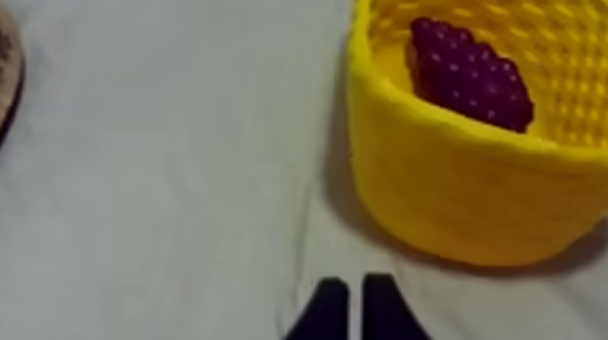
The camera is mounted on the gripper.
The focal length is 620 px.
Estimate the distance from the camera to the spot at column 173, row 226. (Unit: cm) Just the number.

32.1

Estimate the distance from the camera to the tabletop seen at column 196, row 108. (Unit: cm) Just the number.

38.3

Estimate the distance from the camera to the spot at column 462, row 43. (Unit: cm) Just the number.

39.9

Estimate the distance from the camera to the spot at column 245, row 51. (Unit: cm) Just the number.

42.7

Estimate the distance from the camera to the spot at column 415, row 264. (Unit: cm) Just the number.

32.6

